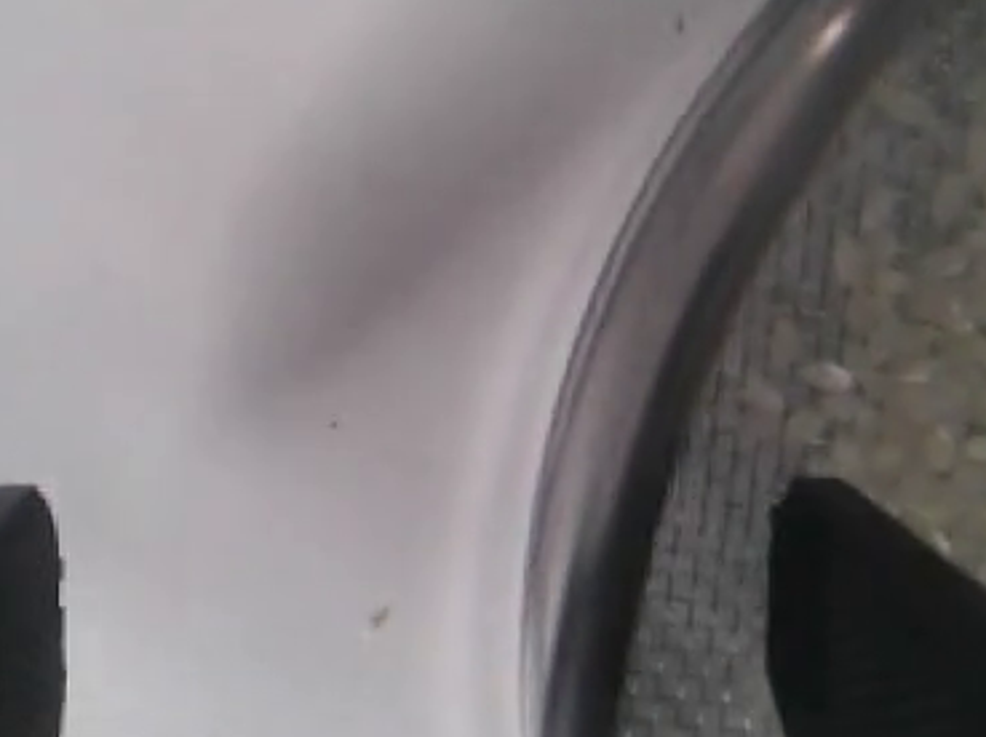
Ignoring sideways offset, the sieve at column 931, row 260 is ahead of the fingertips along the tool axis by 2 cm.
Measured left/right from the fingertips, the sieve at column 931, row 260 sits 5 cm right.
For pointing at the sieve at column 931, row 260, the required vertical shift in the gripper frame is up.
